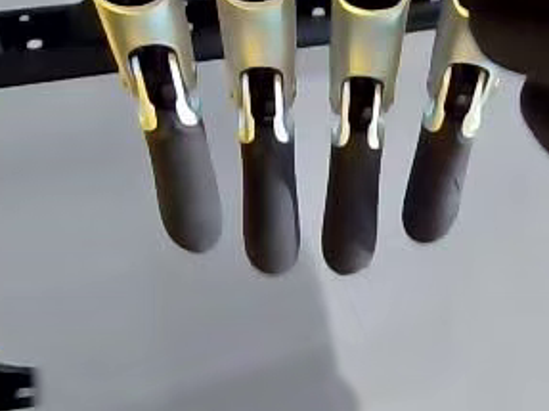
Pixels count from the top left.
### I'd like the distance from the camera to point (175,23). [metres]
0.121 m

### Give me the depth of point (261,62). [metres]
0.120 m

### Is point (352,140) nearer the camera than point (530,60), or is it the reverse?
Point (530,60)

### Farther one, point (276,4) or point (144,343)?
Point (144,343)

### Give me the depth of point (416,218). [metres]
0.146 m

